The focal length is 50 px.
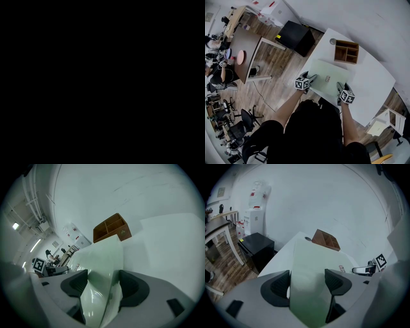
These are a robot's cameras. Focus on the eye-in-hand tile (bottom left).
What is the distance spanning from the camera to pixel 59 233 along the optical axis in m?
2.515

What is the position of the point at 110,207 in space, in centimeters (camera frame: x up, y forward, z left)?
(43.1, 45.9, -8.4)

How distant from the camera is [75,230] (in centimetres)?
111.4

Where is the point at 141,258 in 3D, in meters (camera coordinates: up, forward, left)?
(-0.041, 0.130, -0.125)

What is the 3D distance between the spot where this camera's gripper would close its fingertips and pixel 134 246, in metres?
0.161

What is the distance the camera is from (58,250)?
12.413 feet

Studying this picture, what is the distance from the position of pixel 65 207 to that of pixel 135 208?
1229 mm

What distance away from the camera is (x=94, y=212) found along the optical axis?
0.592 metres

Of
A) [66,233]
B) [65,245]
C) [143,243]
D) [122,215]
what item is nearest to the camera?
[143,243]

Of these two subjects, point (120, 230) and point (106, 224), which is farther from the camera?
point (106, 224)

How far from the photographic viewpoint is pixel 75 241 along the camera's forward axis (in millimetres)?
1152

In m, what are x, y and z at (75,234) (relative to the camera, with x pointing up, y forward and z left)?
(0.299, 1.120, 0.716)

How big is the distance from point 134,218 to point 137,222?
228mm

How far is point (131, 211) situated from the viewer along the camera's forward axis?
0.392m

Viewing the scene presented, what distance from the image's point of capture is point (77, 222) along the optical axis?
915mm

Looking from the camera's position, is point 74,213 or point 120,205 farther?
point 74,213

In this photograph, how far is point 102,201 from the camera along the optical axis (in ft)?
1.432

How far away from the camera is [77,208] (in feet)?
2.114

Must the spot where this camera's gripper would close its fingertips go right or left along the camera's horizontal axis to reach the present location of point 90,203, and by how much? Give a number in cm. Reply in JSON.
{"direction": "left", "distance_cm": 15.9}

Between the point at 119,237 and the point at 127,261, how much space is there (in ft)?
0.408

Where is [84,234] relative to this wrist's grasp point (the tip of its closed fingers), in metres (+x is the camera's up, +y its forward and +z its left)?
(0.341, 1.059, 0.460)

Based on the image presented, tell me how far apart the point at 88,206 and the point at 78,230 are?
2.490 ft

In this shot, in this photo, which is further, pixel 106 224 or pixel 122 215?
pixel 122 215

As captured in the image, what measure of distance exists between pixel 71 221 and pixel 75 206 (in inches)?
20.14

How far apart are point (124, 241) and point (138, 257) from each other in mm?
110

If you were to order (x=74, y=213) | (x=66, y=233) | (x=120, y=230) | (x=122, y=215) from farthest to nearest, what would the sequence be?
(x=66, y=233) → (x=74, y=213) → (x=122, y=215) → (x=120, y=230)
